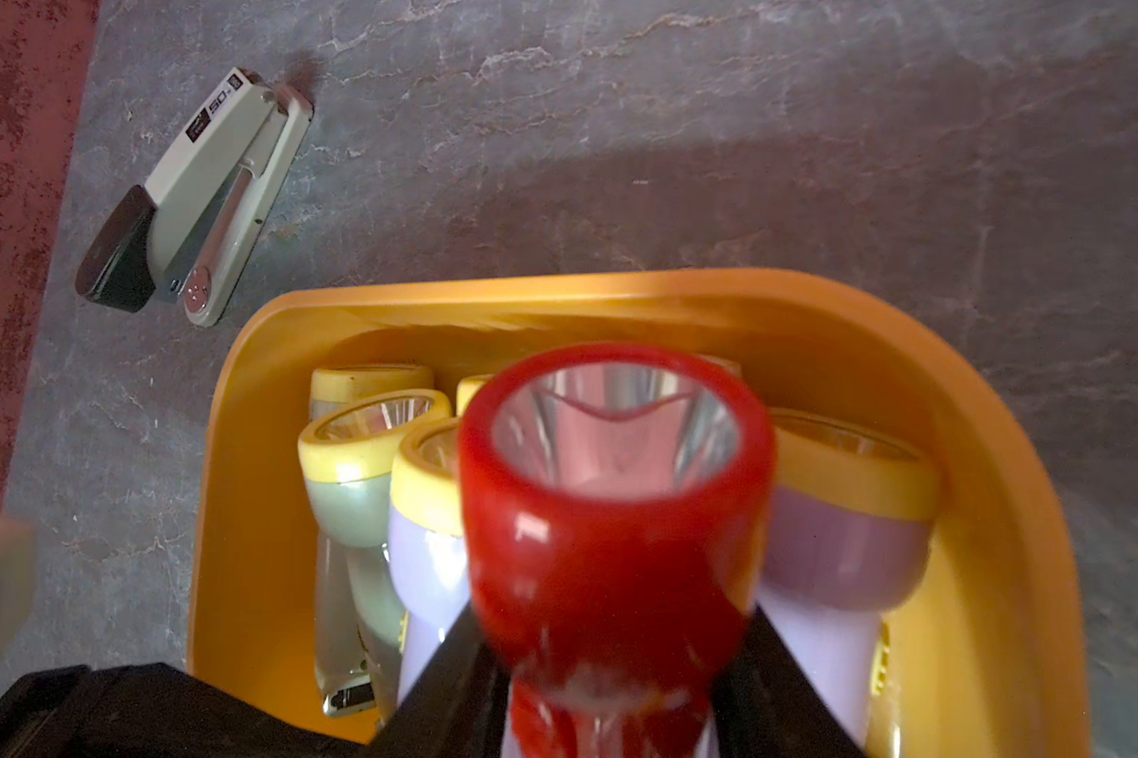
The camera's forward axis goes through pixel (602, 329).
> Measured from the camera, what are the coordinates of the grey-white stapler along x forward, y right, z down? Please use meters.
[0.270, -0.240, -0.041]
